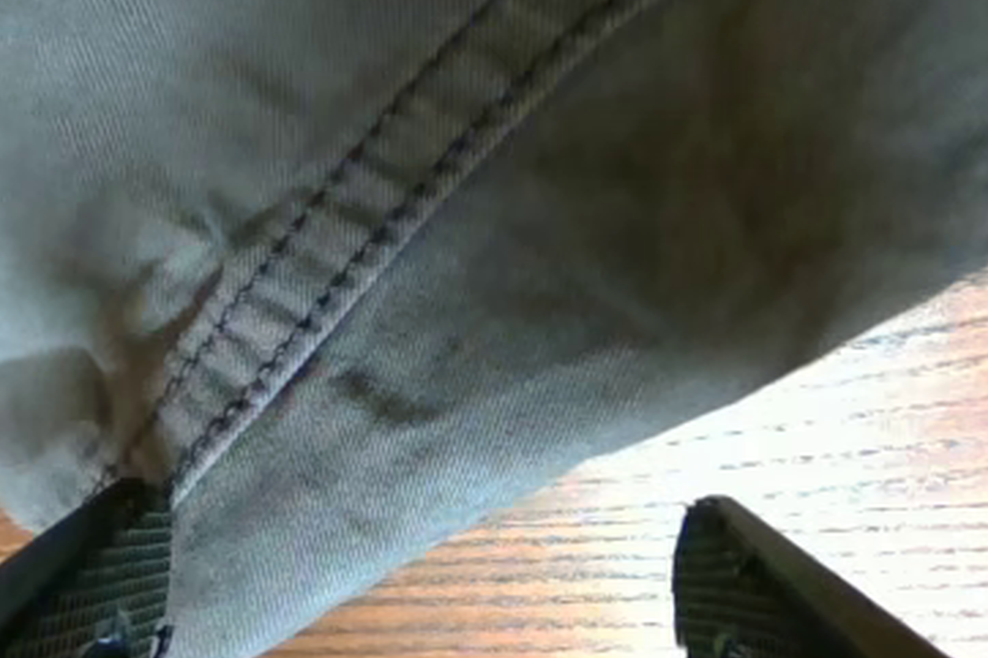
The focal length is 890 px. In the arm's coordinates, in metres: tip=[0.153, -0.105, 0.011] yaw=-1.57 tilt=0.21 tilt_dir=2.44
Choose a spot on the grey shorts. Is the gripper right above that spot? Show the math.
Grey shorts: at (454, 77)
Where the gripper would land: (442, 406)
Gap right in the picture ~ -0.001 m
Gap up in the picture ~ 0.041 m
Picture right, in the arm's axes = (cos(yaw), sin(yaw)) = (cos(-1.57), sin(-1.57)) = (0.001, -1.000)
Picture up, in the arm's axes = (-sin(yaw), cos(yaw)) = (1.000, 0.001)
Move = gap right * picture right + gap up * picture up = -0.001 * (0.001, -1.000) + 0.041 * (1.000, 0.001) = (0.041, 0.001) m
Target = tip + move = (0.153, -0.105) + (0.041, 0.001) = (0.194, -0.104) m
Length of the move = sqrt(0.041**2 + 0.001**2) = 0.041 m
Lined up (within 0.02 m)? 0.041 >= 0.02, so no
